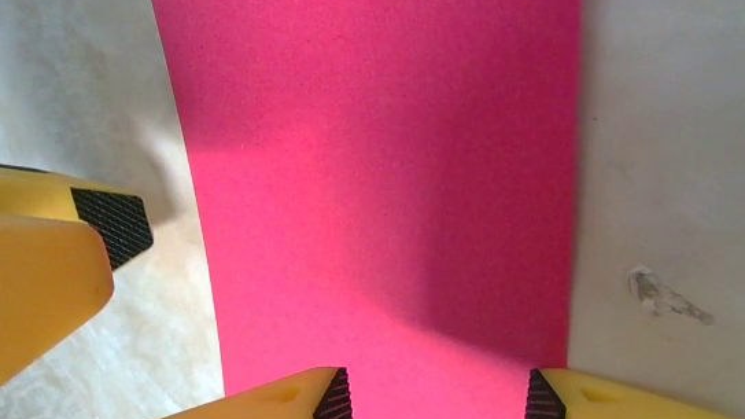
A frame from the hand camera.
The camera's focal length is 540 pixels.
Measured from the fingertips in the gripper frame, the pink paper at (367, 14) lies 1.2 cm to the left, 6.0 cm up and 2.4 cm forward.
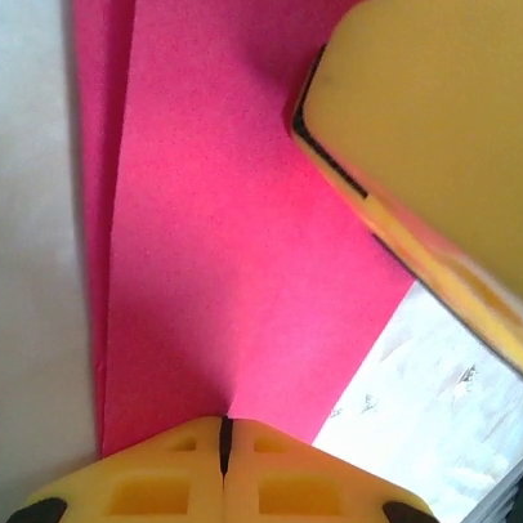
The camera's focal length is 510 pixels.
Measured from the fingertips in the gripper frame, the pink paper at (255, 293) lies 0.5 cm to the right, 3.0 cm up and 0.5 cm forward.
